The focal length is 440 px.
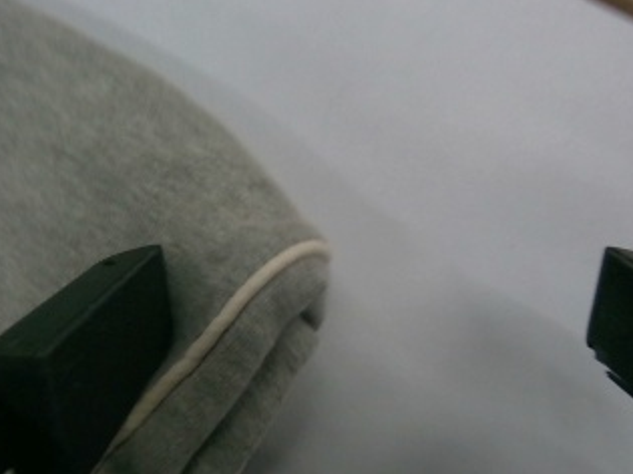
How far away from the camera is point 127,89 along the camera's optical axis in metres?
0.100

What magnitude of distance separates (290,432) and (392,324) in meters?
0.038

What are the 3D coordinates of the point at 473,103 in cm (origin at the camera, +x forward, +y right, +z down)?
(13.8, 5.0, -4.3)

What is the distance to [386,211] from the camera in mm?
127

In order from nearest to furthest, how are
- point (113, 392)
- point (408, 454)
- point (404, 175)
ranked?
point (113, 392), point (408, 454), point (404, 175)

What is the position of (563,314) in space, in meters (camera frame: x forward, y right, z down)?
(0.118, 0.069, 0.021)

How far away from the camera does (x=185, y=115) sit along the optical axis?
3.86 inches

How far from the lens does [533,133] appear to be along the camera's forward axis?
5.28 inches

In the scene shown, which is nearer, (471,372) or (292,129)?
(471,372)

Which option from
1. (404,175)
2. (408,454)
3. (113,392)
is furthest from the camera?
(404,175)

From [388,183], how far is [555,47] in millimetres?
78

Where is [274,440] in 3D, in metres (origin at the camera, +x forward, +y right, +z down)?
(0.110, -0.010, 0.051)

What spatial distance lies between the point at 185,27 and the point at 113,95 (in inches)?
2.47

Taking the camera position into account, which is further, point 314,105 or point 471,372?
point 314,105

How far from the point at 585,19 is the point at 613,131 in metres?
0.044

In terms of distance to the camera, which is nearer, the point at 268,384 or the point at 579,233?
the point at 268,384

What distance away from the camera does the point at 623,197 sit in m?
0.127

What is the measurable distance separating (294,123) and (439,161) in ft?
0.152

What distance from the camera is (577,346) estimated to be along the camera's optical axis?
4.53 inches

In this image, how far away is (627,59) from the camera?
14.1cm

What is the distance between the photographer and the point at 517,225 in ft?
0.411

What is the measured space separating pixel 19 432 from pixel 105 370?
1.3 cm

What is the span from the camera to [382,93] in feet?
0.456
